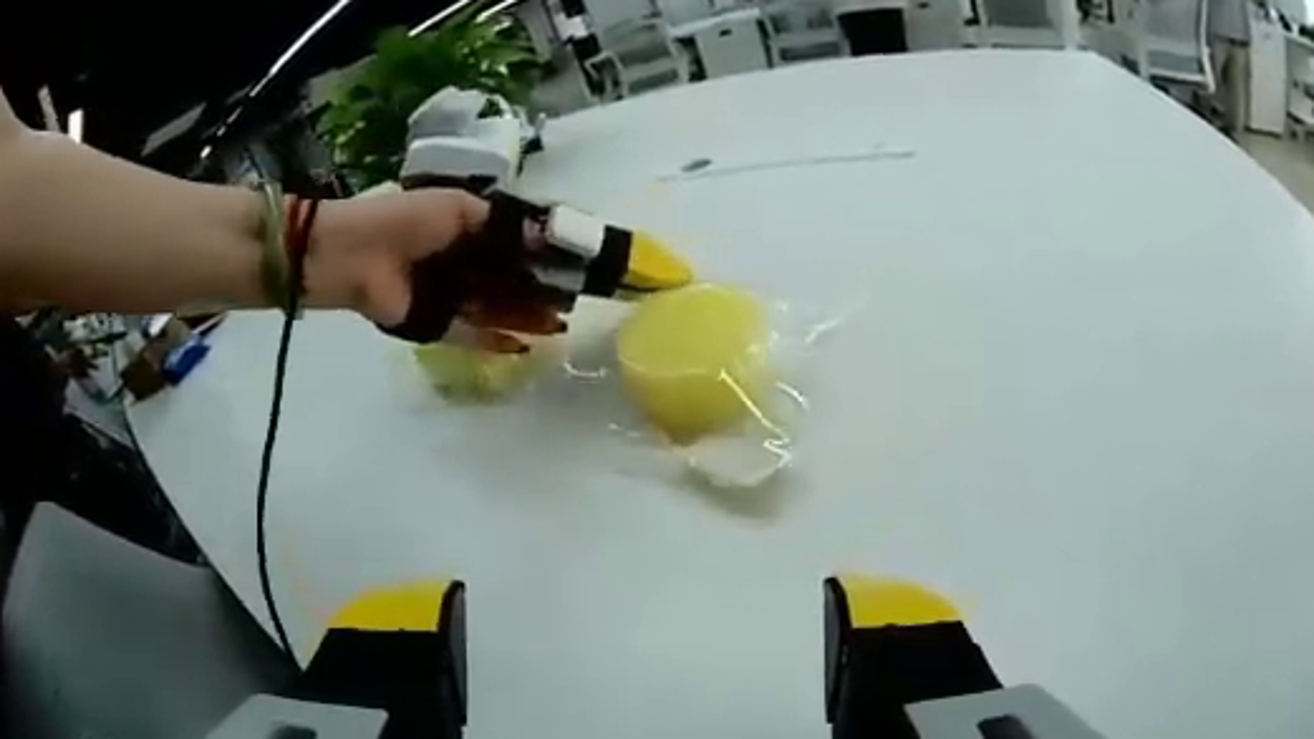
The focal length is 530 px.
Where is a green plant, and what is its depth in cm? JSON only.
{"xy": [485, 56], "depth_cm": 72.7}
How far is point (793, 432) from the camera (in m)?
0.245
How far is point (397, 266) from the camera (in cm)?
25.4
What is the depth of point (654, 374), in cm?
26.1
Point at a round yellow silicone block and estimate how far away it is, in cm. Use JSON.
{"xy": [694, 346], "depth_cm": 26.2}
